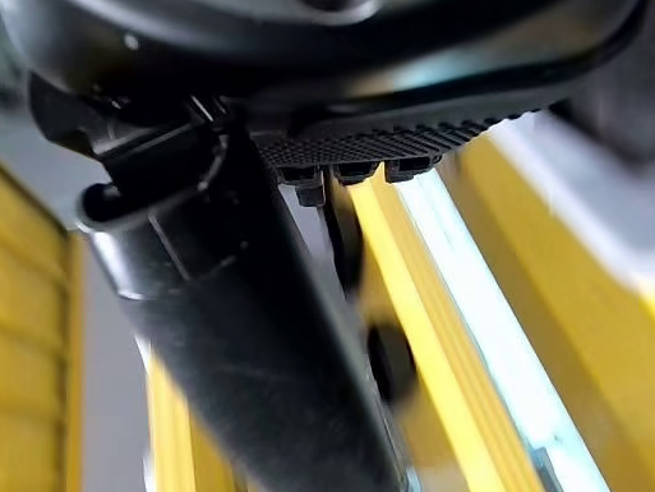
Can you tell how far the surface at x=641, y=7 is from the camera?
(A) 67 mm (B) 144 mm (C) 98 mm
(A) 67 mm
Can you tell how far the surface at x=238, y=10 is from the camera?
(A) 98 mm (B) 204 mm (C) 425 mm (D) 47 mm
(D) 47 mm
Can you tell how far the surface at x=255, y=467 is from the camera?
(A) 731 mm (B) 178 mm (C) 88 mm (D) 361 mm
(C) 88 mm
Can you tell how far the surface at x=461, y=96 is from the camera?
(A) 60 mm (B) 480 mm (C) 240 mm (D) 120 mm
(A) 60 mm
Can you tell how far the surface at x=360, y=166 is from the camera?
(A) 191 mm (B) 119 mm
(B) 119 mm
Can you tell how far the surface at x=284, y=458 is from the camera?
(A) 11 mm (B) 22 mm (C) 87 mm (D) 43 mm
(C) 87 mm
